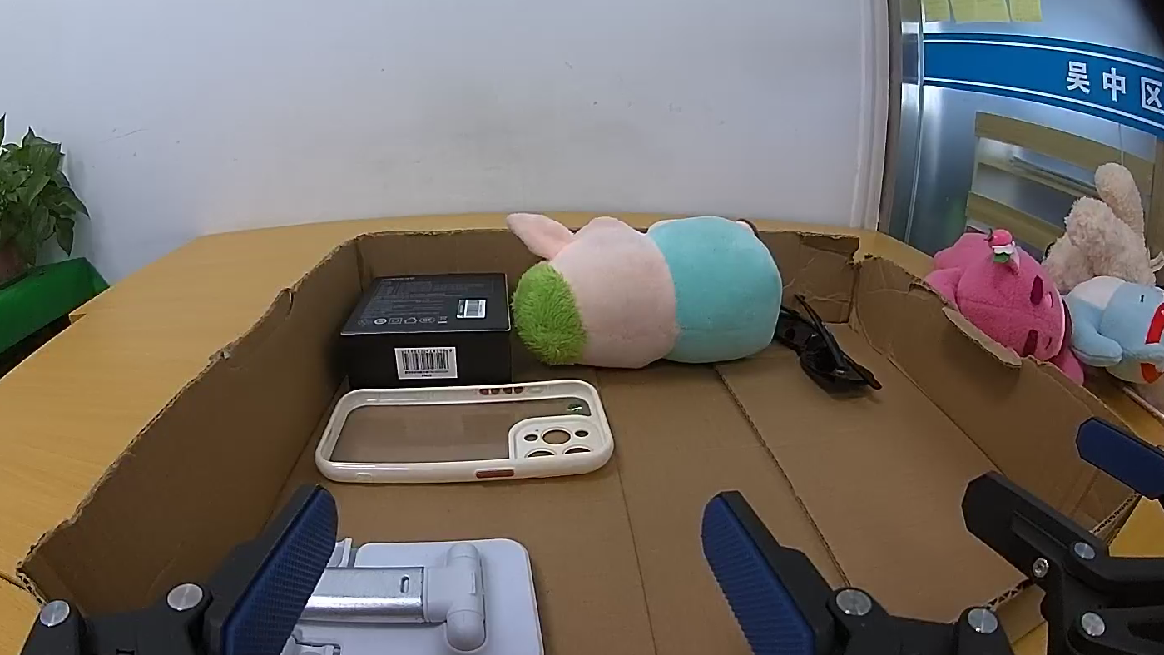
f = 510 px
For my lab report, what is the width of the plush seen at 692,289? 8 cm
From this vantage point, how far off is the plush seen at 692,289? 29 cm
Checking: how far is the plush seen at 692,289 from the black box seen at 415,330? 16 cm
